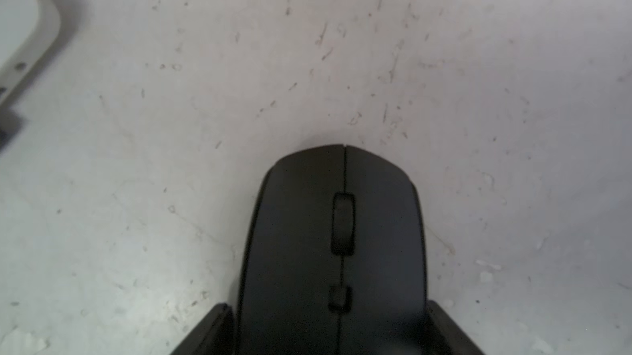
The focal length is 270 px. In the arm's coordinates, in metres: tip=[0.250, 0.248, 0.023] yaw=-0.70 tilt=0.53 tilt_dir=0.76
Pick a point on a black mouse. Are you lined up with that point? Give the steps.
Black mouse: at (338, 240)
Where the gripper would land: (324, 316)
Gap right in the image ≈ 0.002 m
Gap up in the image ≈ 0.028 m
Image right, in the arm's axes = (cos(yaw), sin(yaw)) = (cos(-0.70), sin(-0.70)) = (0.765, -0.644)
Image up, in the arm's axes = (-sin(yaw), cos(yaw)) = (0.644, 0.765)
Move = gap right × image right + gap up × image up = 0.002 × (0.765, -0.644) + 0.028 × (0.644, 0.765) = (0.020, 0.020) m
New position = tip + move = (0.250, 0.248) + (0.020, 0.020) = (0.270, 0.268) m
Length of the move = √(0.020² + 0.020²) = 0.028 m
Lined up (within 0.02 m)? 0.028 ≥ 0.02, so no
